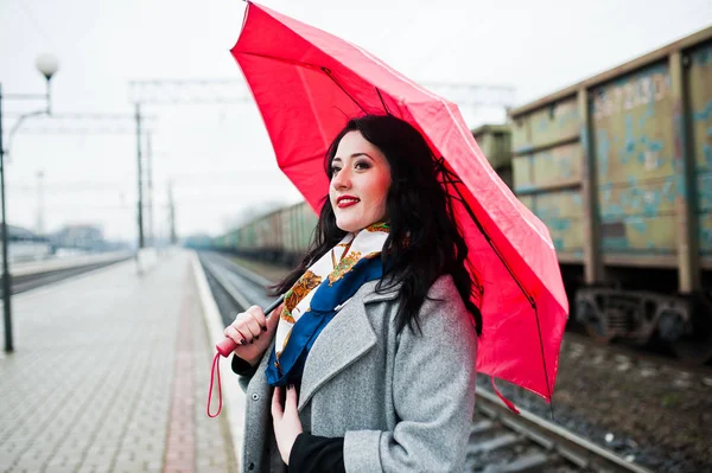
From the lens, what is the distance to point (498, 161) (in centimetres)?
848

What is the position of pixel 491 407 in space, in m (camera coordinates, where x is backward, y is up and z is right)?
(-5.01, -1.63, 1.29)

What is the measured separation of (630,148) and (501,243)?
495 centimetres

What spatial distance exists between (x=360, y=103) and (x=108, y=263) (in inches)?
1880

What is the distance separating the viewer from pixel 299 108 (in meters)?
2.09

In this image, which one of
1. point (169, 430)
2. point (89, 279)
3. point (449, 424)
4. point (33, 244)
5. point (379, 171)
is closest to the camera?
point (449, 424)

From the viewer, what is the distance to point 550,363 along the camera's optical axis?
149 cm

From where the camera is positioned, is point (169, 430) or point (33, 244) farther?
point (33, 244)

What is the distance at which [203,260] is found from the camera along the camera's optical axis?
52.1m

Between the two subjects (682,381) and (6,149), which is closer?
(682,381)

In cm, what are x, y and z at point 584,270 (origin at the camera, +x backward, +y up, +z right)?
(-713, -47, 309)

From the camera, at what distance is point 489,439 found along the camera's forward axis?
443 cm

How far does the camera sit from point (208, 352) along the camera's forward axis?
8.01 m

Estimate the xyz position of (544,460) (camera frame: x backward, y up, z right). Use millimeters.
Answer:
(-3887, -1656, 1389)

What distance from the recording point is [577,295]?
7230 mm

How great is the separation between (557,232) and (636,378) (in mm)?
2152

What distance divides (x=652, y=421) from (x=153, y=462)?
13.8 feet

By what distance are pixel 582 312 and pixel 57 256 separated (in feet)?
193

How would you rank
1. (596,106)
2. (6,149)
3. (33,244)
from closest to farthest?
(596,106) → (6,149) → (33,244)

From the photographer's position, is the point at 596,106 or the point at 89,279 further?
the point at 89,279

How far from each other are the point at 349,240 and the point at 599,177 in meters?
5.41

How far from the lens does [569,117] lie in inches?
260

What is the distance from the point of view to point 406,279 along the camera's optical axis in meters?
1.38
